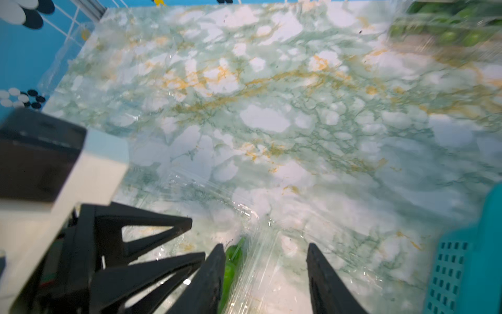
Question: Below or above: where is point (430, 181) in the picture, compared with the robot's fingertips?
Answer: In the picture, point (430, 181) is above the robot's fingertips.

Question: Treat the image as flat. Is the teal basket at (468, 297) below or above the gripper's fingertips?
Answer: In the image, the teal basket at (468, 297) is below the gripper's fingertips.

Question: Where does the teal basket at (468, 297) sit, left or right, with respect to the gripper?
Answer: From what I can see, right.

